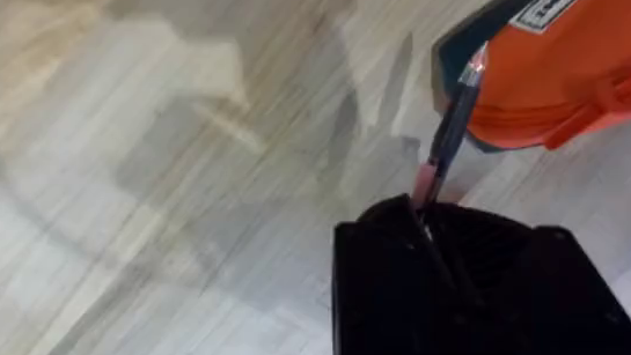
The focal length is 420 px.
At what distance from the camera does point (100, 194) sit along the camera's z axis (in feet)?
0.784

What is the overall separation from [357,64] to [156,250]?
162mm

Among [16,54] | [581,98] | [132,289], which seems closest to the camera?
[581,98]

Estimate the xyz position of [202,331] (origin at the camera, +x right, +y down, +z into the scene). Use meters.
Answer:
(-0.073, 0.099, 0.274)

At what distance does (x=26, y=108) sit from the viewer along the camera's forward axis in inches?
8.65

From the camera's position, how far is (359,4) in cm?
23.5

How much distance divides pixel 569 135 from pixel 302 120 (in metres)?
0.137

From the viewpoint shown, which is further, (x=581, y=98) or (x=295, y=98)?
(x=295, y=98)

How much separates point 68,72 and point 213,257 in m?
0.129

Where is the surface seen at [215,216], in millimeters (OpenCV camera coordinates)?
(-60, 24, 255)

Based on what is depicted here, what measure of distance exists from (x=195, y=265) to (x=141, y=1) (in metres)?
0.151

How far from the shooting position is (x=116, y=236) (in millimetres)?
247

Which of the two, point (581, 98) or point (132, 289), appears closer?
point (581, 98)

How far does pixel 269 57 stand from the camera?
0.768 ft

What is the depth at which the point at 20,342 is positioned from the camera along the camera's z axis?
0.835ft

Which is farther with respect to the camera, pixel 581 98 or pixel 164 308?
pixel 164 308

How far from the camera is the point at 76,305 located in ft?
0.835

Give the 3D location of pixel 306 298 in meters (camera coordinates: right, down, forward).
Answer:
(-0.006, 0.081, 0.282)

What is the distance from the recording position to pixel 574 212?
0.303m

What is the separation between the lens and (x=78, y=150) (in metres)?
0.230

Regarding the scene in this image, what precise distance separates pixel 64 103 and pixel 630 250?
401 millimetres

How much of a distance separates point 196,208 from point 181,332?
0.084 meters

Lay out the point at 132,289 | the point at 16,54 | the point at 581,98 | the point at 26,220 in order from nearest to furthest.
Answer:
the point at 581,98 → the point at 16,54 → the point at 26,220 → the point at 132,289
